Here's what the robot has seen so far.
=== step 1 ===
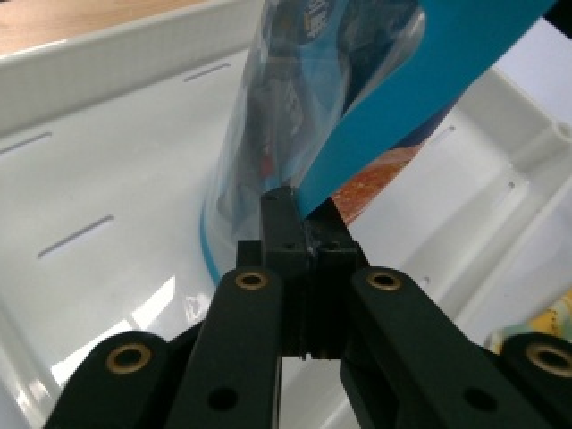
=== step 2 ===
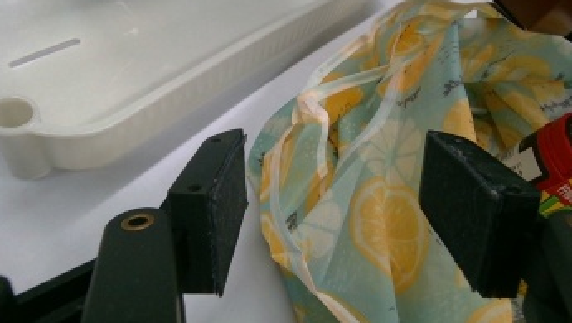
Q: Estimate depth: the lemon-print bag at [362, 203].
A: 15.3cm
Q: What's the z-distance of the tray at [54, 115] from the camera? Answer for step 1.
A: 18.4cm
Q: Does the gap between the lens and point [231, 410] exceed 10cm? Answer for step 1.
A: Nope
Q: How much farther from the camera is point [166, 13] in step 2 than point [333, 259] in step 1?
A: 14.7cm
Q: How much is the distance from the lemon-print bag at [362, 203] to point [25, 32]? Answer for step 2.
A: 19.0cm
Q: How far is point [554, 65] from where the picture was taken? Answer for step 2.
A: 25.7cm
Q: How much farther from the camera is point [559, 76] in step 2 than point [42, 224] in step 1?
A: 10.6cm
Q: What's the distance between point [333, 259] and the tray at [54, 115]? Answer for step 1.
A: 17.2cm
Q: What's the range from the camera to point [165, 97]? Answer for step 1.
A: 21.5cm
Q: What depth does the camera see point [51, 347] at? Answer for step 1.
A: 14.1cm
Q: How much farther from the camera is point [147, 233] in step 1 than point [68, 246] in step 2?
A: 2.5cm
